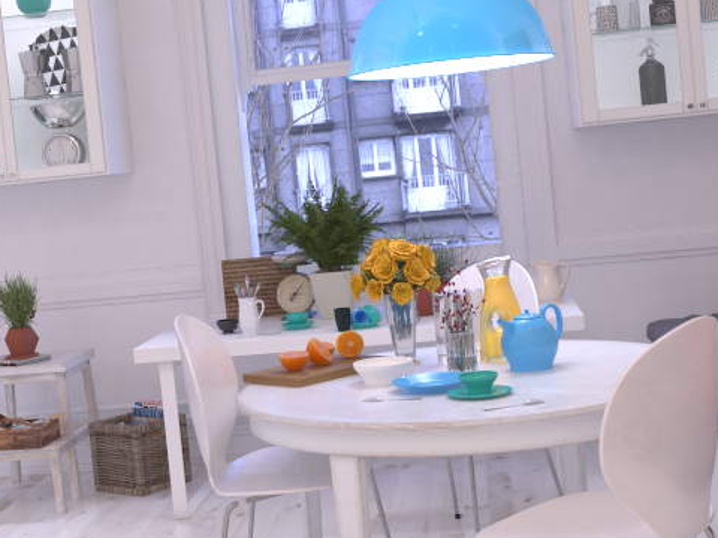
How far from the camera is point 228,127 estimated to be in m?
5.49

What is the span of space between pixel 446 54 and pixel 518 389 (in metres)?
0.88

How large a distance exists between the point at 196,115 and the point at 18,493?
1.70 m

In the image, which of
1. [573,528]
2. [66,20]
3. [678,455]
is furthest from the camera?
[66,20]

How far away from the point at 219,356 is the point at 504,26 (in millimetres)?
1119

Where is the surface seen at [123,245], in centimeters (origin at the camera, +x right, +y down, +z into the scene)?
(-99, -10, 553)

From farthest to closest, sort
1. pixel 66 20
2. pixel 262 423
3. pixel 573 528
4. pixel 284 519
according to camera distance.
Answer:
pixel 66 20 > pixel 284 519 > pixel 262 423 > pixel 573 528

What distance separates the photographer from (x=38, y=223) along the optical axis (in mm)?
5554

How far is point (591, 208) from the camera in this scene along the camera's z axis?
211 inches

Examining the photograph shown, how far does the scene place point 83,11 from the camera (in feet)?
16.6

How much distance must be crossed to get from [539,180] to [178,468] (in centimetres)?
187

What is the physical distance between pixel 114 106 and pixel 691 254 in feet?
7.74

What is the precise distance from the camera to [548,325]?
10.8ft

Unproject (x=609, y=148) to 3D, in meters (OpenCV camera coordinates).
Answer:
(0.98, -0.48, 5.33)

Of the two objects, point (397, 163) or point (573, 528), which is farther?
point (397, 163)

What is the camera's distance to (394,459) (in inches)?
209

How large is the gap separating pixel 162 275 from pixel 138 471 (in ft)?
2.96

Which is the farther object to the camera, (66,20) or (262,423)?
(66,20)

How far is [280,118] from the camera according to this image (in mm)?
8780

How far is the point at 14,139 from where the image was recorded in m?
5.13

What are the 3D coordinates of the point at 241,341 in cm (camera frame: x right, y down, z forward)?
(-40, 25, 449)

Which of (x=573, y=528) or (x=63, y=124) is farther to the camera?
(x=63, y=124)

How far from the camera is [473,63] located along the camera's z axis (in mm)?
3881
